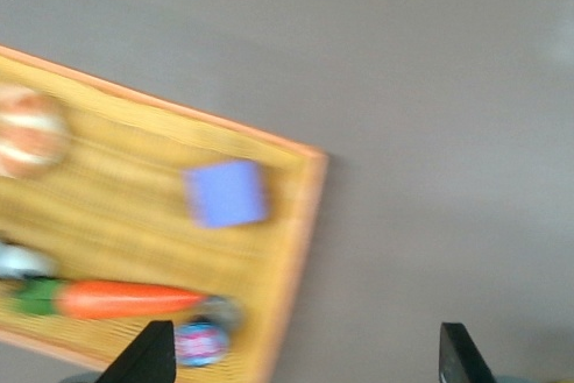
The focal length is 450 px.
The yellow basket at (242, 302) is located 0.374 m from the end effector's fingertips.
The side-to-side move that centers the gripper on the block is 0.100 m to the left.
The carrot sits 0.401 m from the gripper's fingertips.
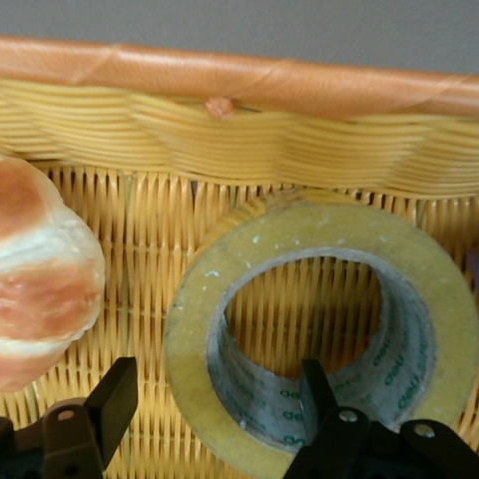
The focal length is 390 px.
The croissant is located 0.093 m from the end effector's fingertips.
The side-to-side move that centers the gripper on the tape is 0.079 m to the right.
